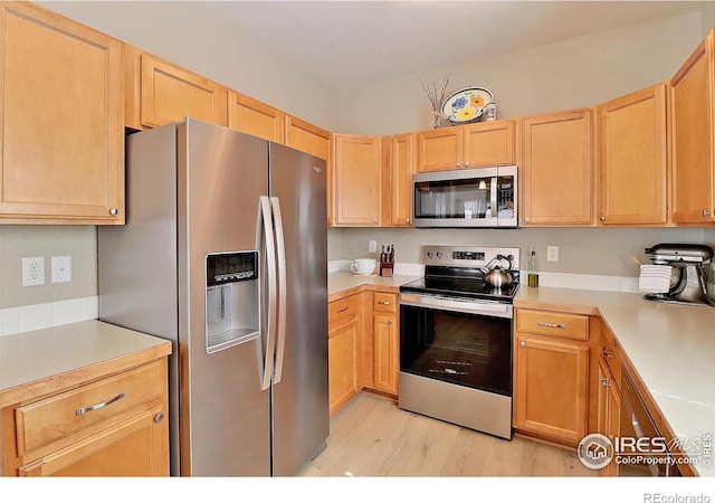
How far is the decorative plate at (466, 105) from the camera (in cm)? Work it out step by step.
Edges: (441, 113), (492, 96)
Real size ~ 41.7 cm
Size in the image = sqrt((492 - 441)**2 + (113 - 96)**2) = 54 px
Focal length ~ 350 px
Distance = focal length * real size / size in the image = 350 * 41.7 / 54 = 270.3 cm
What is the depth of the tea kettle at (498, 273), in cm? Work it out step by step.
Edges: (498, 253), (498, 288)
Real size ~ 24.7 cm
Size in the image = 288 - 253 = 35 px
Distance = focal length * real size / size in the image = 350 * 24.7 / 35 = 247.0 cm
